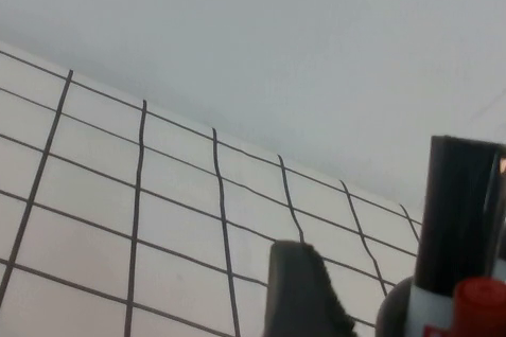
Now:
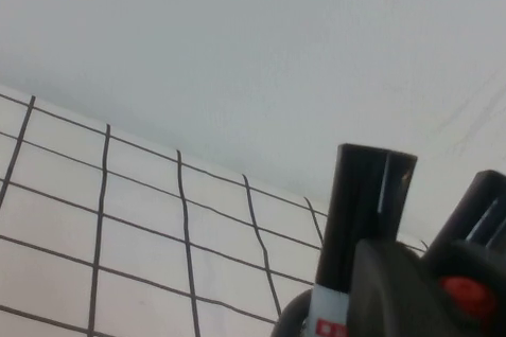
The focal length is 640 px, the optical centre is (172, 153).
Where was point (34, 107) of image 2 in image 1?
[72, 81]
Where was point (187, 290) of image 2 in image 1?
[224, 267]
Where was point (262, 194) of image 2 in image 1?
[298, 175]
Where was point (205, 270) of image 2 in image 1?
[241, 248]
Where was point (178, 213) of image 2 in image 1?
[214, 191]
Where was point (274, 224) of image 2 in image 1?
[310, 206]
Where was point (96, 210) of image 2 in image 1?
[133, 184]
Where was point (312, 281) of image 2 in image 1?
[348, 263]
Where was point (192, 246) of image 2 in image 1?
[228, 224]
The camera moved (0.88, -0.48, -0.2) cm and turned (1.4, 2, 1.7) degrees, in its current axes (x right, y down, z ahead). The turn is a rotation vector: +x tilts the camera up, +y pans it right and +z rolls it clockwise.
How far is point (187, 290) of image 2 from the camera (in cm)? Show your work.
Match in image 1: (224, 267)
Lens distortion: small
Corrected for the turn = (224, 267) rotated by (-1.4, -2, -1.7) degrees = (205, 282)
Disparity in x = 205 - 187 = 18 px
Pixels from centre = 205 - 172 = 33 px
Depth = (focal length · move right - pixels from centre · move ahead) / disparity = (640 · 0.88 - 33 · (-0.2)) / 18 = (563.2 - (-6.6)) / 18 = 569.8 / 18 = 31.7 cm
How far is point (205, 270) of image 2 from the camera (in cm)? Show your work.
Match in image 1: (241, 248)
Lens distortion: small
Corrected for the turn = (241, 248) rotated by (-1.4, -2, -1.7) degrees = (222, 262)
Disparity in x = 222 - 205 = 17 px
Pixels from centre = 222 - 172 = 50 px
Depth = (focal length · move right - pixels from centre · move ahead) / disparity = (640 · 0.88 - 50 · (-0.2)) / 17 = (563.2 - (-10)) / 17 = 573.2 / 17 = 33.7 cm
